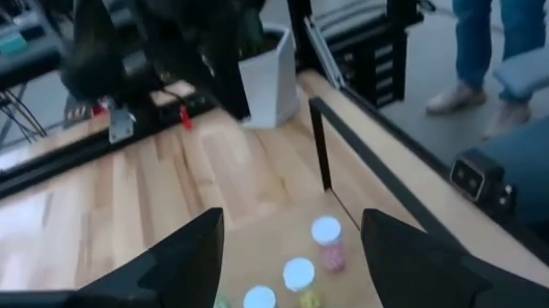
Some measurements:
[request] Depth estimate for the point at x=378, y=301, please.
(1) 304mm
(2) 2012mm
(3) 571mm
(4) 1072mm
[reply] (1)
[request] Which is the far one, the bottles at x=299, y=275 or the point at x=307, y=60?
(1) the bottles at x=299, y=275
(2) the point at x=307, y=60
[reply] (2)
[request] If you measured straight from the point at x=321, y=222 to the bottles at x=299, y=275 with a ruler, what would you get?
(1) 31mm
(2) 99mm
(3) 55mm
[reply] (3)
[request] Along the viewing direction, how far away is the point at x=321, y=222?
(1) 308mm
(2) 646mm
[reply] (1)
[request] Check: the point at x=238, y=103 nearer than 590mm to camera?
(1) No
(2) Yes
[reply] (2)
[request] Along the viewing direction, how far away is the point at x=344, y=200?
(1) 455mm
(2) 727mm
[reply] (1)
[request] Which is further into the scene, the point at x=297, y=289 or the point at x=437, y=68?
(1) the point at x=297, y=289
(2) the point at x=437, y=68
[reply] (2)
